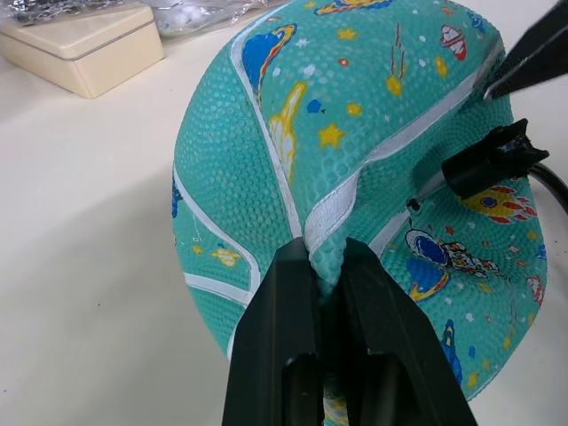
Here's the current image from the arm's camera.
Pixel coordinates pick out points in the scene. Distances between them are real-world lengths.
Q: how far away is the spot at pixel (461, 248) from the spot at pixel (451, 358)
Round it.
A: ~2 inches
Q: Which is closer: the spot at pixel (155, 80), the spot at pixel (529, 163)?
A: the spot at pixel (529, 163)
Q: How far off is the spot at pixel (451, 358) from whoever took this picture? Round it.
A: ~4 inches
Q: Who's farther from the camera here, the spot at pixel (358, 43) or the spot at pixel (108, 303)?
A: the spot at pixel (108, 303)
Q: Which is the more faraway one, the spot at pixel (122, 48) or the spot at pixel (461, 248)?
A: the spot at pixel (122, 48)
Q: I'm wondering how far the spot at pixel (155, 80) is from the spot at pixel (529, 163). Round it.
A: ~13 inches
